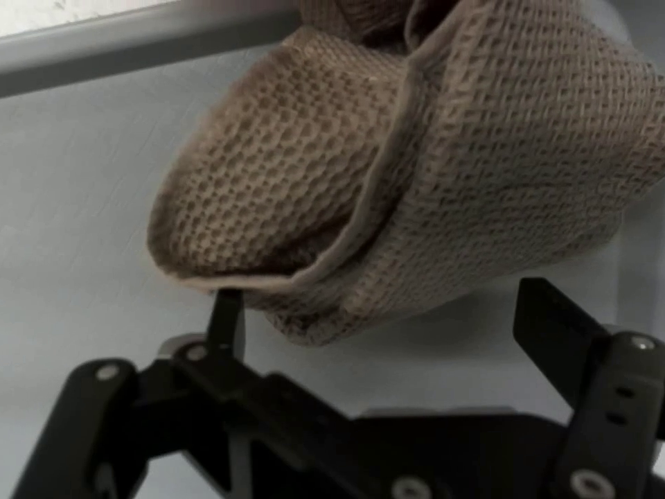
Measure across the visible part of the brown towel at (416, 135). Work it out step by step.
Real size ≈ 16.2 cm
Opposite edges: (148, 234), (638, 54)
Size in pixels = √((638 − 148)² + (234 − 54)²) = 522 px
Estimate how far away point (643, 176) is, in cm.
16.9
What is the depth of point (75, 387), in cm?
10.1
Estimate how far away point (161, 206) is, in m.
0.15
